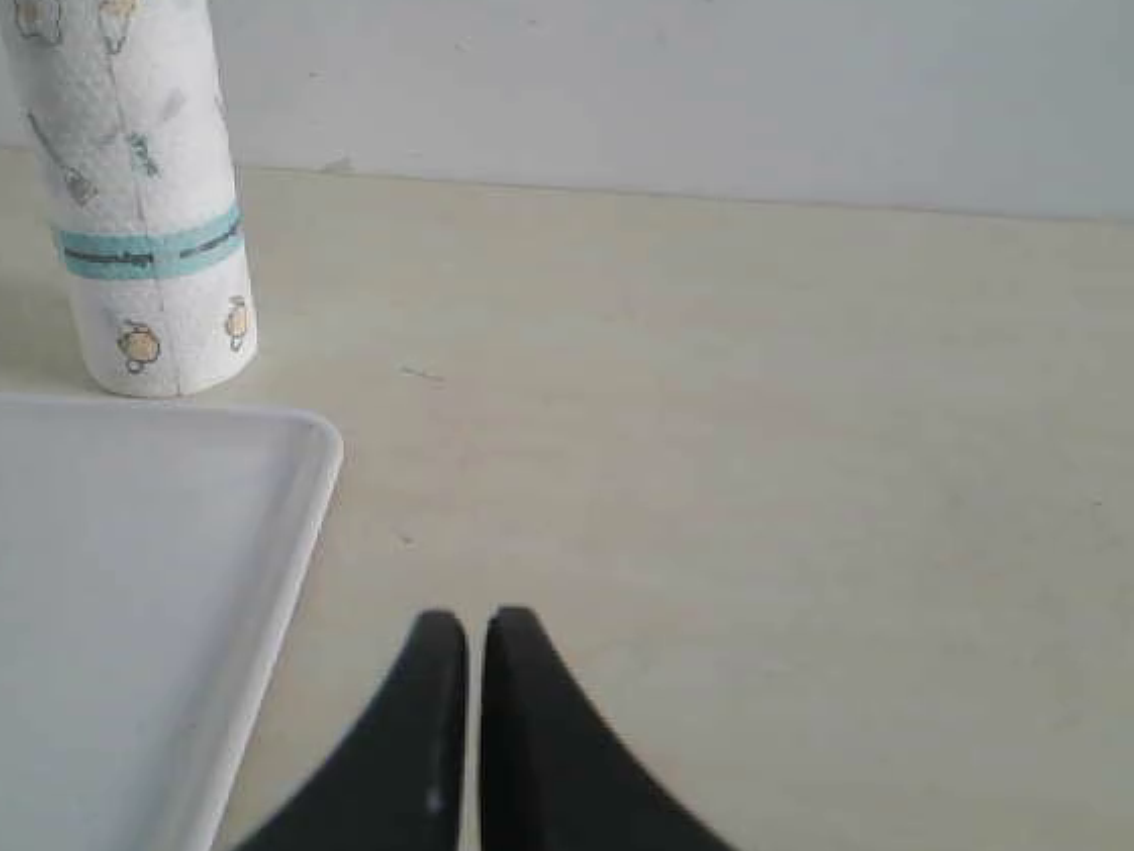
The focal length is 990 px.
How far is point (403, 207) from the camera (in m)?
0.650
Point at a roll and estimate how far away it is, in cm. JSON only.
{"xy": [132, 195], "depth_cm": 41.5}
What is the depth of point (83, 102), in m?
0.392
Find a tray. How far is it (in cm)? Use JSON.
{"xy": [275, 520], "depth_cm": 39.8}
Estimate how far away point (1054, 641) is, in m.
0.345
